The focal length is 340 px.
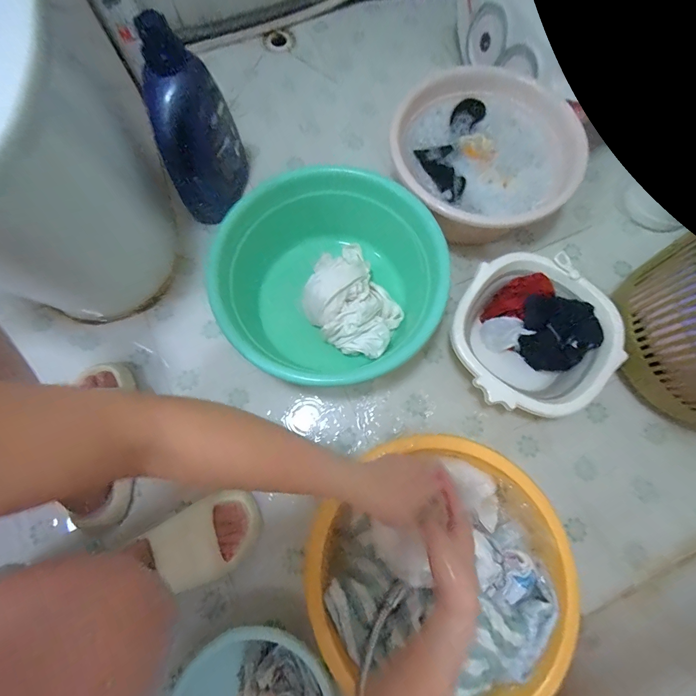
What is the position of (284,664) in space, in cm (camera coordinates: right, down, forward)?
(-8.8, 44.0, 47.8)

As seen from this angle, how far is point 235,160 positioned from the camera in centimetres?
70.0

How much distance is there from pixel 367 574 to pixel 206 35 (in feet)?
3.78

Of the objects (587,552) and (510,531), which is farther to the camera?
(587,552)

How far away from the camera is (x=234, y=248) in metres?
0.60

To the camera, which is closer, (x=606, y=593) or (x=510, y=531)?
(x=510, y=531)

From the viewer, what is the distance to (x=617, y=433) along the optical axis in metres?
0.63

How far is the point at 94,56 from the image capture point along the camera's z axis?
45.6 centimetres

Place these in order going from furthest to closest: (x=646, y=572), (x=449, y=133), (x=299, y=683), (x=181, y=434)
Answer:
(x=449, y=133), (x=646, y=572), (x=299, y=683), (x=181, y=434)

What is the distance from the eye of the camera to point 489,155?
0.67 m

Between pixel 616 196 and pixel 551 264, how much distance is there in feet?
0.97

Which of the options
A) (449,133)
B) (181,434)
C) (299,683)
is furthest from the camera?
(449,133)

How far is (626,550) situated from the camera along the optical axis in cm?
56.9

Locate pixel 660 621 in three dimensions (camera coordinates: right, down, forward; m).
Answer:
(0.425, 0.373, 0.469)

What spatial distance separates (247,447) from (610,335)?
0.62 metres

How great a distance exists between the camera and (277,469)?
0.33 meters

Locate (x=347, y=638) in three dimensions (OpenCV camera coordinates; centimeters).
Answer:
(-0.1, 36.0, 42.7)

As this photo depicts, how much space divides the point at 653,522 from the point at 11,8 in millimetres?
1242

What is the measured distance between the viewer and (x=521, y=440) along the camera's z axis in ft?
2.06

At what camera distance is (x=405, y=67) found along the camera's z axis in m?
0.87

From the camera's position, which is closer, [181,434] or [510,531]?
[181,434]

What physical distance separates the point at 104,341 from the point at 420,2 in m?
1.17

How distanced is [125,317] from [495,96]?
2.846 feet
